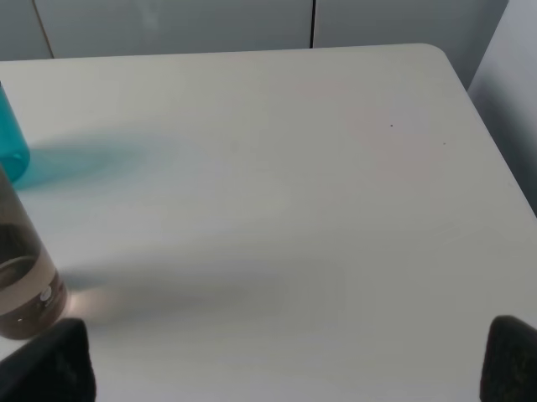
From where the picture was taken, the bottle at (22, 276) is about 13.5 inches away.
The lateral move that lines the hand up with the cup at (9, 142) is 9.3 inches left.
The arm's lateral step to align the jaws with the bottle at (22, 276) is 6.4 inches left.
